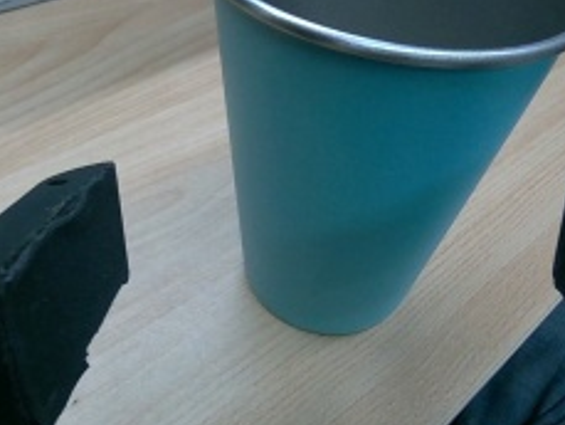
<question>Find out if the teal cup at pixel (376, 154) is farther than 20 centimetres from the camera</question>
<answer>no</answer>
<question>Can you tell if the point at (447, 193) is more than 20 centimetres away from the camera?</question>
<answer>no</answer>
